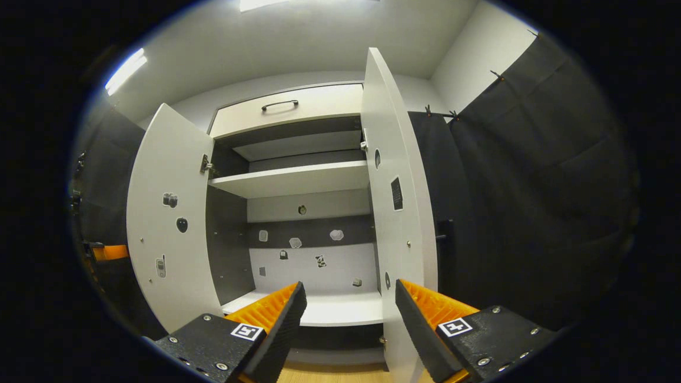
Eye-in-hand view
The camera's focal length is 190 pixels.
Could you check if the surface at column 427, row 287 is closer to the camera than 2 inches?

No.

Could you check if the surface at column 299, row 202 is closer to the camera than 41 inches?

Yes.

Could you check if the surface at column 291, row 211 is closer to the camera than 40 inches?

Yes.

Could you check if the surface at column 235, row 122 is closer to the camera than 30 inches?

Yes.

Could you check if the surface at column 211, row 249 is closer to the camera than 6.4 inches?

No.

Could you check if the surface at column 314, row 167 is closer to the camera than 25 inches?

Yes.

